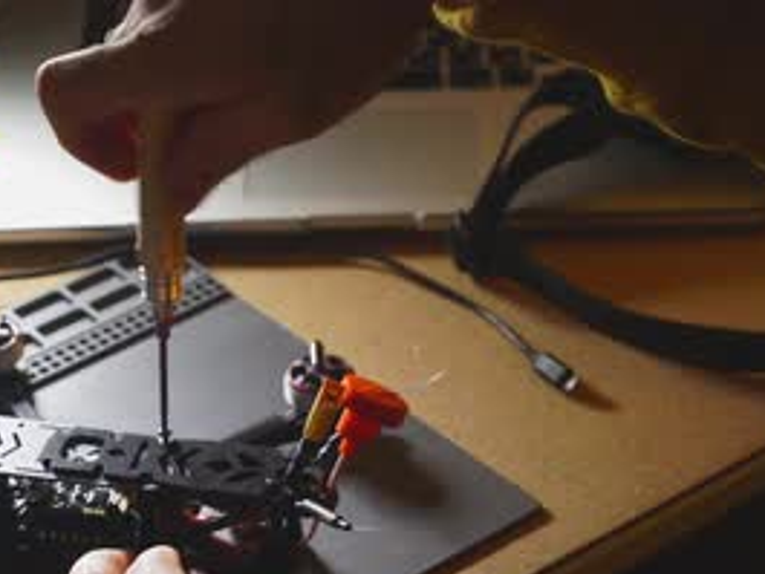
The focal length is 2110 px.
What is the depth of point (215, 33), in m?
0.660
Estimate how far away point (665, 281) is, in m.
0.846
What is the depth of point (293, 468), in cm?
70.3
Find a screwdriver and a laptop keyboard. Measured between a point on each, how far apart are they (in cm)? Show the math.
Screwdriver: pixel (160, 243), depth ≈ 68.1 cm
Laptop keyboard: pixel (469, 64), depth ≈ 94.9 cm
Difference across the image ≈ 16.3 cm
Depth difference = 94.9 - 68.1 = 26.8 cm
Distance = sqrt(difference across the image^2 + depth difference^2) = sqrt(16.3^2 + 26.8^2) = 31.4 cm
